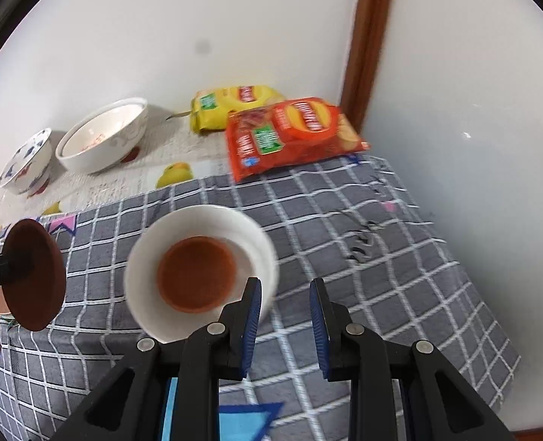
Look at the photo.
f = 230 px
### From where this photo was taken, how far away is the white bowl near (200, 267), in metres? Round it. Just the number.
0.19

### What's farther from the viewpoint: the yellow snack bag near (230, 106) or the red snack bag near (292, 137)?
yellow snack bag

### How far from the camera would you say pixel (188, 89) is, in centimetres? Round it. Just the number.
41

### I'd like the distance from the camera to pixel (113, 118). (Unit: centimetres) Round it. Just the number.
37

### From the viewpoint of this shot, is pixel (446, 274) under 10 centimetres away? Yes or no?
no

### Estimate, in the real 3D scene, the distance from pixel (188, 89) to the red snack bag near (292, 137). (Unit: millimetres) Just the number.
290

